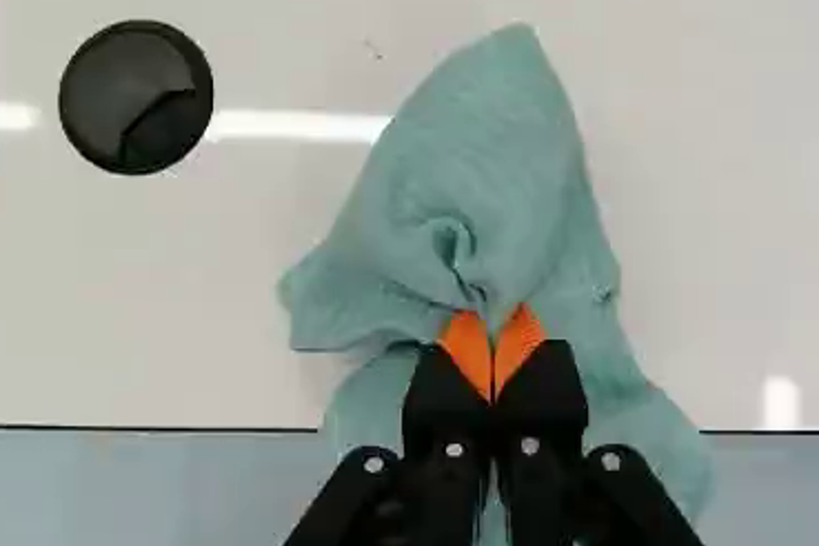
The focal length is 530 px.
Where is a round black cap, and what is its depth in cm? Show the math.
Pixel: (136, 96)
Edge pixels: (58, 97), (211, 97)
Size in the image = 211 - 58 = 153 px
True size ~ 9.0 cm
Distance from the camera = focal length * true size / size in the image = 530 * 9.0 / 153 = 31.2 cm
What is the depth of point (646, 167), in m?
0.30
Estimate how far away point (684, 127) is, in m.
0.30
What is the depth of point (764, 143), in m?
0.30
